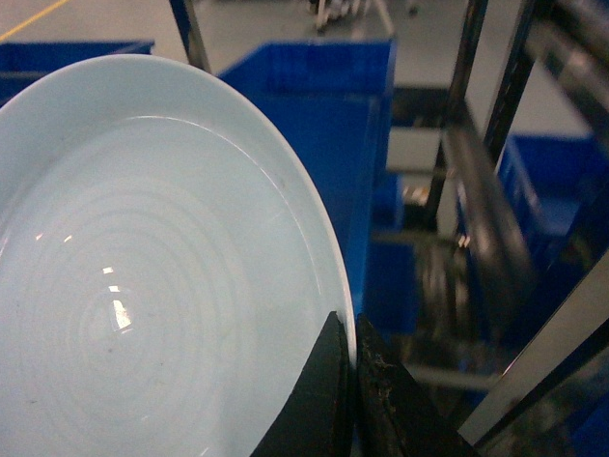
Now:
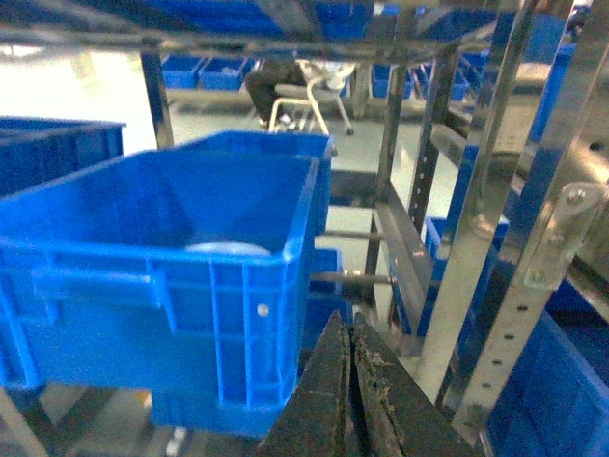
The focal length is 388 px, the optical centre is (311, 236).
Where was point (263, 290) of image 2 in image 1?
hidden
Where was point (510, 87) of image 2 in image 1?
out of view
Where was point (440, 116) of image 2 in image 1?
[544, 10]
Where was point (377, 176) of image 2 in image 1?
[449, 92]
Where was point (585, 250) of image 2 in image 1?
out of view
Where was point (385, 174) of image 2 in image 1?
[460, 91]
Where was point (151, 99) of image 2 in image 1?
[177, 10]
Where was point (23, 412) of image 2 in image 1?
hidden
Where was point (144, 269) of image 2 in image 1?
hidden
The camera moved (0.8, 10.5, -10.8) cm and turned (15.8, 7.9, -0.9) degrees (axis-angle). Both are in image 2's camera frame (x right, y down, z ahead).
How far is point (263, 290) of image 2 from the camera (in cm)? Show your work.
Match in image 1: hidden, so can't triangulate
Depth ≈ 31.6 cm
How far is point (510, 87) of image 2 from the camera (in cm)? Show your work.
Match in image 1: out of view, so can't triangulate
Depth ≈ 30.5 cm
